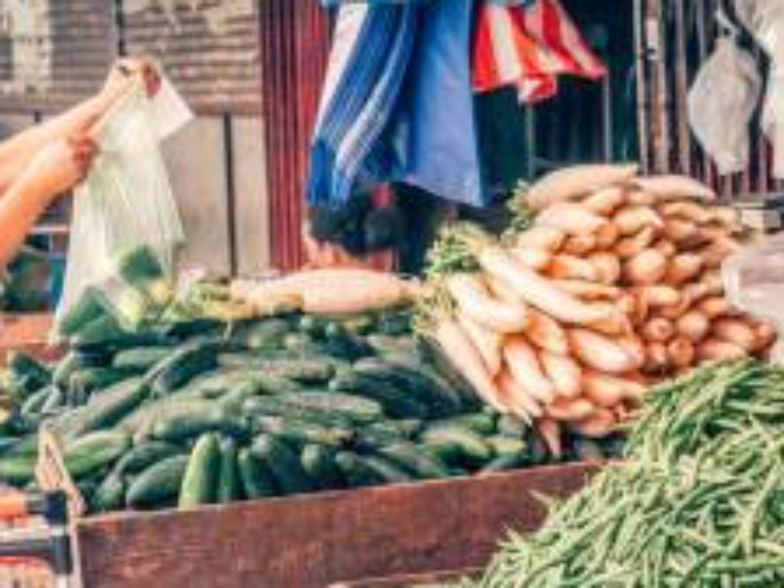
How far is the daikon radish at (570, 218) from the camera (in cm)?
733.8
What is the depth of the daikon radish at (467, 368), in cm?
740.2
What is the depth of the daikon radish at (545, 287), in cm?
715.2
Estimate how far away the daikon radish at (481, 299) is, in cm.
732.4
